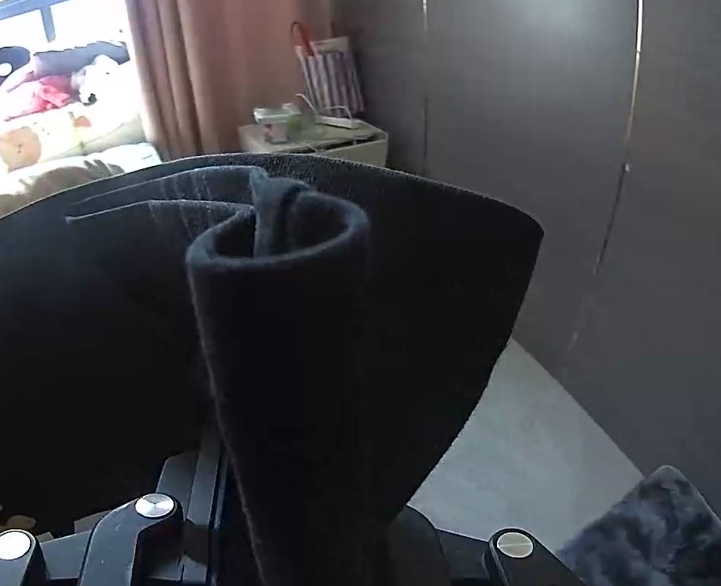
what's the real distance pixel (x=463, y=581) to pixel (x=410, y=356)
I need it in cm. 4.7 centimeters
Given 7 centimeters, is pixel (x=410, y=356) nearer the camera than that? no
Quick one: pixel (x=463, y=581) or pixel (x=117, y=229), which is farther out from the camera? pixel (x=117, y=229)
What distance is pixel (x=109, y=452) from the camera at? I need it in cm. 11.8 centimeters
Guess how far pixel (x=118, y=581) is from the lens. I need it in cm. 5.5 centimeters
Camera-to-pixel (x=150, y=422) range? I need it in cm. 12.2 centimeters
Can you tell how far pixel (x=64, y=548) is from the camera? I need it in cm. 6.3 centimeters
